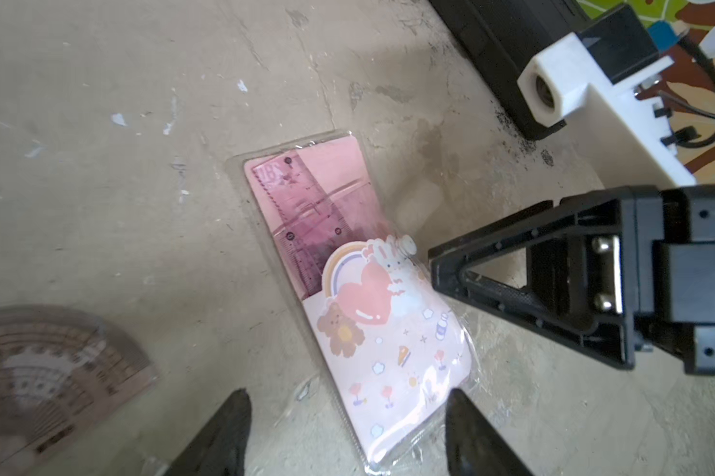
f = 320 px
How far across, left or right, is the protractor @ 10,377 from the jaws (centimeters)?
12.4 centimeters to the left

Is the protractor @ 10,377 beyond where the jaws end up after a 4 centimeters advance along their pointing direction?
no

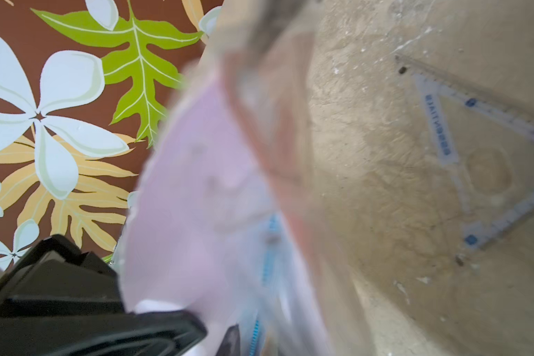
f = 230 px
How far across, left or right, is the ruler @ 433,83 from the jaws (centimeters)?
10.5 centimeters to the right

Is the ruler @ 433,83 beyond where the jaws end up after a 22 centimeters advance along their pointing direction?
no

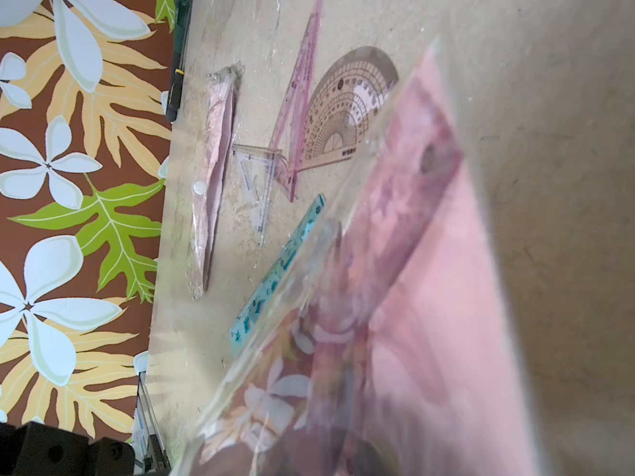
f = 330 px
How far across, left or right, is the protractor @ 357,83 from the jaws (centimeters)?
1.6 centimeters to the right

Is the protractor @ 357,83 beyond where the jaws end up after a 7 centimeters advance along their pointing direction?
yes

